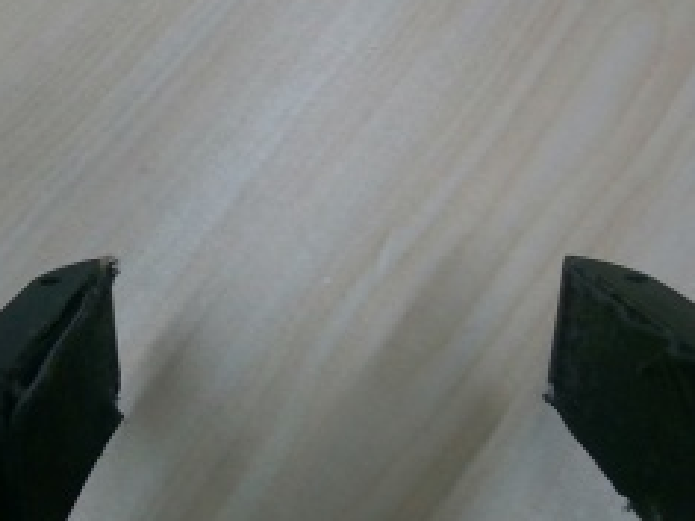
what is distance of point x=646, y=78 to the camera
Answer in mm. 140 mm
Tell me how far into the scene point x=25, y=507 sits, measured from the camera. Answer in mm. 64 mm
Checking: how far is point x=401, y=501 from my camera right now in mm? 112 mm
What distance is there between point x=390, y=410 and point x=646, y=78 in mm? 89 mm
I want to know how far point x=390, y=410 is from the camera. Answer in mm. 116 mm
